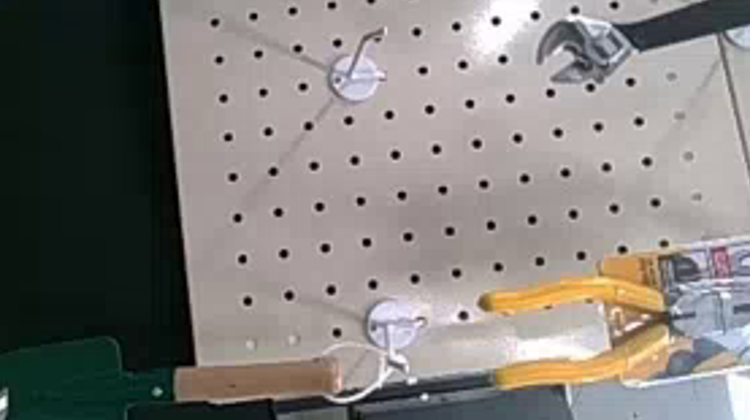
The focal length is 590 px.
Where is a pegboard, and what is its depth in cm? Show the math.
Location: (442, 193)
Edge pixels: (175, 124), (725, 71)
Size in pixels = sqrt((725 - 175)^2 + (124 - 71)^2) = 553 px
Physical size ≈ 39.4 cm
Depth = focal length * physical size / size in pixels = 590 * 39.4 / 553 = 42.0 cm
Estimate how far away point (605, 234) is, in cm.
40.2
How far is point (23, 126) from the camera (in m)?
0.44
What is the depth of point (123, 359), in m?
0.42
